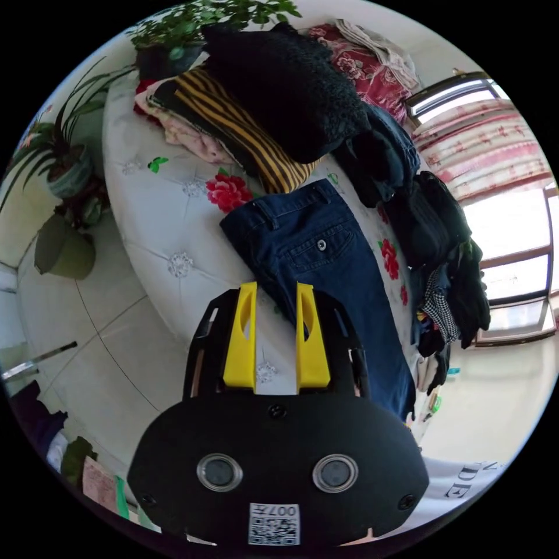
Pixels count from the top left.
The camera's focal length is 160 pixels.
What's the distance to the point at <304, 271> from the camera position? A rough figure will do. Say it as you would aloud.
Thirty-five centimetres.
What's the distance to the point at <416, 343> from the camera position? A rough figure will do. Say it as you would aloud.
Seventy-four centimetres.
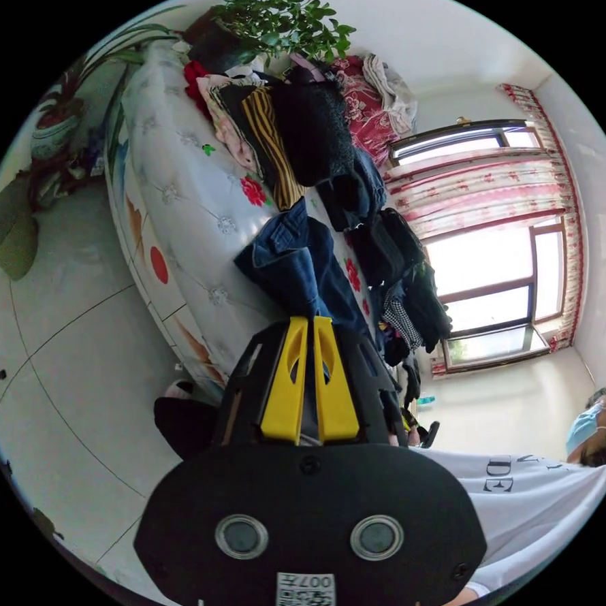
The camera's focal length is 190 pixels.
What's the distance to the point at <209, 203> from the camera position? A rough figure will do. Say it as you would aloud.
Thirty-eight centimetres.
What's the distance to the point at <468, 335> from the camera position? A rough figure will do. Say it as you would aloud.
Two hundred seventy-four centimetres.
